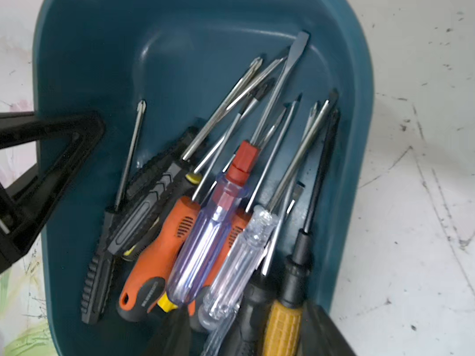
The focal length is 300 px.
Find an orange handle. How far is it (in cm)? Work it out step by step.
Pixel: (144, 287)
Opposite edges: (128, 319), (189, 198)
Size in the image = sqrt((189 - 128)**2 + (319 - 198)**2) = 136 px
True size ~ 8.3 cm
Distance = focal length * true size / size in the image = 300 * 8.3 / 136 = 18.3 cm
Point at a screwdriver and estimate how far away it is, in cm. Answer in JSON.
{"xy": [286, 311], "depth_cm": 15.0}
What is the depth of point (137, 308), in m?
0.189
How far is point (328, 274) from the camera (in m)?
0.110
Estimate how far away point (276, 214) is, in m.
0.175
